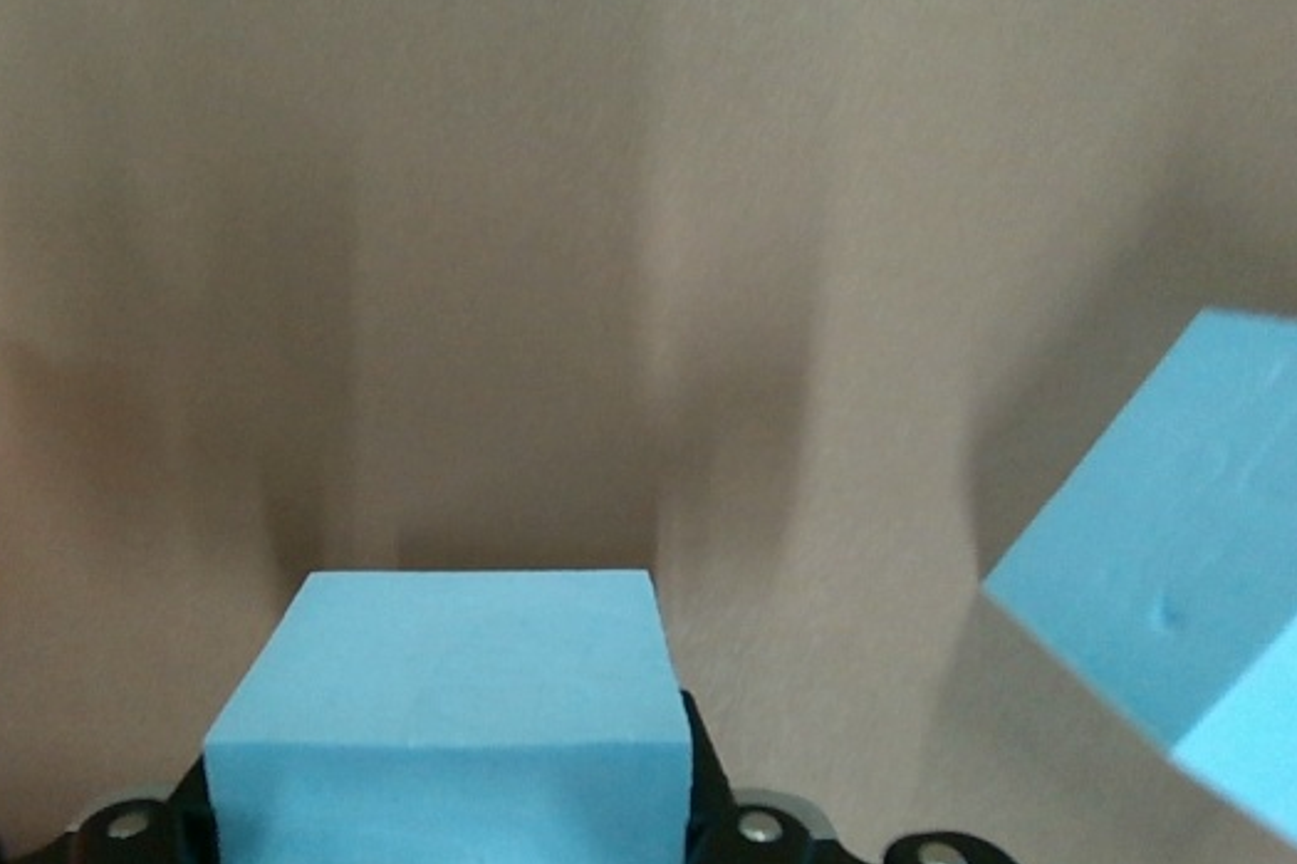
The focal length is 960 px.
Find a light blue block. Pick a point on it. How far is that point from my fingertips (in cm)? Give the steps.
Where the fingertips would meet: pixel (469, 769), depth ≈ 16.4 cm
Light blue block: pixel (449, 756), depth ≈ 11.8 cm
Ahead = object depth − fingertip depth = 11.8 − 16.4 = -4.6 cm
Right of the fingertips ≈ 0.0 cm
Down from the fingertips ≈ -1.9 cm
Straight-line distance = √(ahead² + right² + down²) = √((-4.6)² + 0.0² + (-1.9)²) = 5.0 cm
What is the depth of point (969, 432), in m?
0.170
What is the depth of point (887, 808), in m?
0.183
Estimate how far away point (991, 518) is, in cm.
17.3
